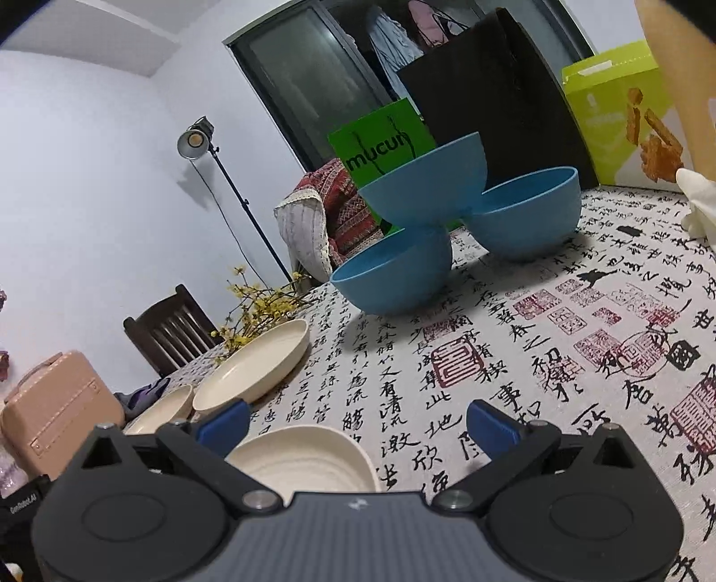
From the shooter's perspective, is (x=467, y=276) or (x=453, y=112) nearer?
(x=467, y=276)

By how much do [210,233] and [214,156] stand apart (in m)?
0.478

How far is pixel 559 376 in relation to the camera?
0.578 ft

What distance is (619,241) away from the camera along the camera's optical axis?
256 millimetres

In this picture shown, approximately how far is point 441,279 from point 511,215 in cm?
10.5

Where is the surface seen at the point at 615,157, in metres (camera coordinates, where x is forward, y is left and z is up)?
(0.336, -0.379, 0.245)

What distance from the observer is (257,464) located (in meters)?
0.250

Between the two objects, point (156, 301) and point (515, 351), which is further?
point (156, 301)

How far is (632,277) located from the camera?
20.2 cm

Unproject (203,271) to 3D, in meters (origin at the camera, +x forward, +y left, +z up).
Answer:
(1.602, 0.819, 0.269)

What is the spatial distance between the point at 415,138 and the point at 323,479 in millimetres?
585

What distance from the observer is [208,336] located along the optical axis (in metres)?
1.365

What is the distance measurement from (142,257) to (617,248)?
1.549 meters

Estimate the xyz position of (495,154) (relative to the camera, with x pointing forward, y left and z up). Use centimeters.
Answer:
(50.3, -24.2, 30.1)

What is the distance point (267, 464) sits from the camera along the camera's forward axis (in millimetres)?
250

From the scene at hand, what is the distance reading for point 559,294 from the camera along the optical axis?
0.248m

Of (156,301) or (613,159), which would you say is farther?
(156,301)

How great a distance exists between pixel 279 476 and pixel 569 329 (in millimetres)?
244

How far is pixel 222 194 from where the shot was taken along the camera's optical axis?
1792 millimetres

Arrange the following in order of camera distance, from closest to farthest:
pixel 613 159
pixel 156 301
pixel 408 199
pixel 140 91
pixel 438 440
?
1. pixel 438 440
2. pixel 408 199
3. pixel 613 159
4. pixel 156 301
5. pixel 140 91

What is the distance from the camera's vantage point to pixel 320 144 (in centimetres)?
195.7

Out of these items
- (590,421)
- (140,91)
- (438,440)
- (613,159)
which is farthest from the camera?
(140,91)

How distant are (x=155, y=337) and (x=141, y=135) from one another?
51.72 inches
